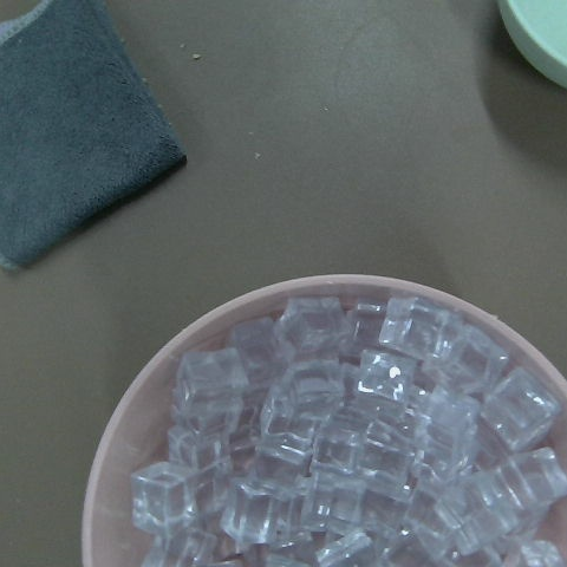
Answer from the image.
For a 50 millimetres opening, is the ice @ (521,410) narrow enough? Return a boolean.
True
